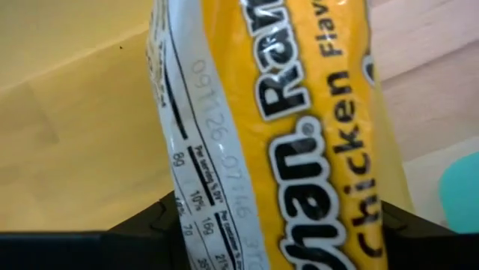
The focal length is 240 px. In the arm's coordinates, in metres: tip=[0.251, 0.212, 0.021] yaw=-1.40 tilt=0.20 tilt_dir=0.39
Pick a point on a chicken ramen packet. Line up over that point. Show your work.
Chicken ramen packet: at (288, 135)
Going straight down, the gripper lands at: (264, 179)
Error right in the picture ≈ 0.002 m
Error up in the picture ≈ 0.028 m
Picture right, in the arm's axes = (cos(yaw), sin(yaw)) = (cos(-1.40), sin(-1.40)) = (0.170, -0.985)
Picture up, in the arm's axes = (-sin(yaw), cos(yaw)) = (0.985, 0.170)
Move = error right * picture right + error up * picture up = 0.002 * (0.170, -0.985) + 0.028 * (0.985, 0.170) = (0.028, 0.003) m
Target = tip + move = (0.251, 0.212) + (0.028, 0.003) = (0.279, 0.215) m
Distance to move = sqrt(0.028^2 + 0.003^2) = 0.028 m
Lined up already (within 0.02 m)? 0.028 >= 0.02, so no
